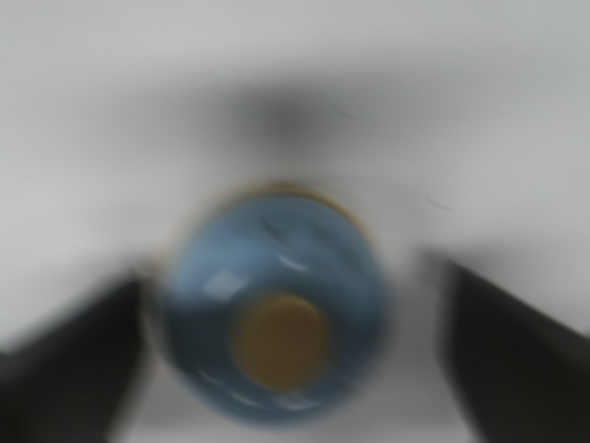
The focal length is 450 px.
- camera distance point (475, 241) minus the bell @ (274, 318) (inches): 1.8
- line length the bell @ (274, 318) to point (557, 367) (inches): 2.0
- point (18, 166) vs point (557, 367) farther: point (18, 166)
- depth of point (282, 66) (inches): 5.3
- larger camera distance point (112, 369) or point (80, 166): point (80, 166)
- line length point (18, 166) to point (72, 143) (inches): 0.6
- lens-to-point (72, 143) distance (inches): 5.1
